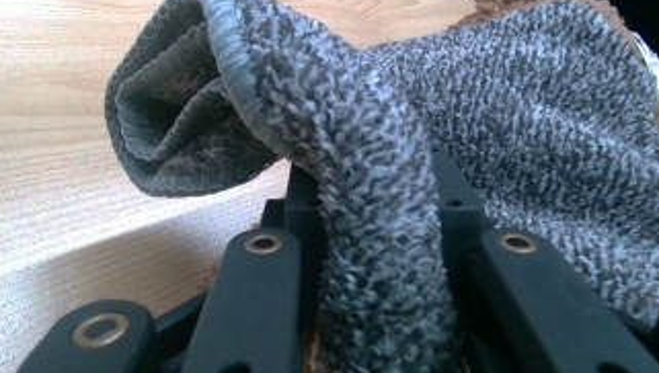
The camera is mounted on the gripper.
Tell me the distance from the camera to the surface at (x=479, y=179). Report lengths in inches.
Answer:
4.8
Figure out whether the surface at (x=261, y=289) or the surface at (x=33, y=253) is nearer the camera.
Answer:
surface at (x=261, y=289)
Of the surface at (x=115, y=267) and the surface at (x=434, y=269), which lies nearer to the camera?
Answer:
surface at (x=434, y=269)
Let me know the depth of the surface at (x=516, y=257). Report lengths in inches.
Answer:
2.8
